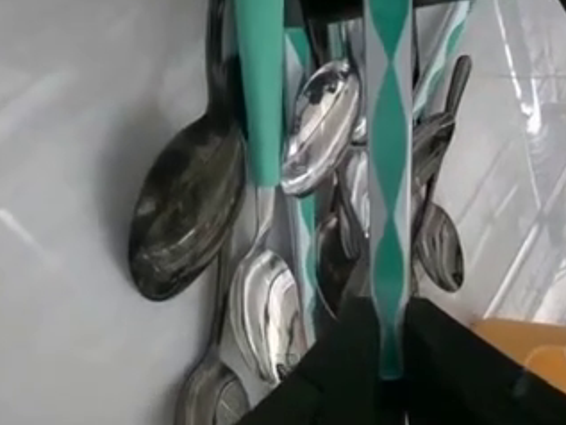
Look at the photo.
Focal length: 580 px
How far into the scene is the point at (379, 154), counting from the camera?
Roughly 4.1 in from the viewpoint.
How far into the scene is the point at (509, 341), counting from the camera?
Roughly 14.6 in from the viewpoint.
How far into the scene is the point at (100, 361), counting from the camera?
Roughly 7.8 in from the viewpoint.
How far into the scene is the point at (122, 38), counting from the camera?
Roughly 7.2 in from the viewpoint.
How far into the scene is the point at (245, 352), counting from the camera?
Roughly 9.0 in from the viewpoint.
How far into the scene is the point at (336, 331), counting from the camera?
Roughly 3.5 in from the viewpoint.
